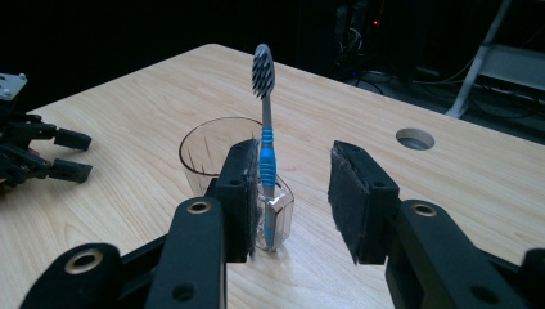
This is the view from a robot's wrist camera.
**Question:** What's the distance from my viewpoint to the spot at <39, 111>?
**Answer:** Around 49.3 cm

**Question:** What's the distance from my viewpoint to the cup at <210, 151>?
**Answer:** Around 27.3 cm

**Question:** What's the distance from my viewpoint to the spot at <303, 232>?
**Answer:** Around 28.0 cm

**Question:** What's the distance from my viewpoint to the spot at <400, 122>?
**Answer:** Around 41.6 cm

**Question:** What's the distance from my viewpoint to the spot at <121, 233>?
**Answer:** Around 28.9 cm

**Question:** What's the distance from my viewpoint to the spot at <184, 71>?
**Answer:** Around 59.0 cm

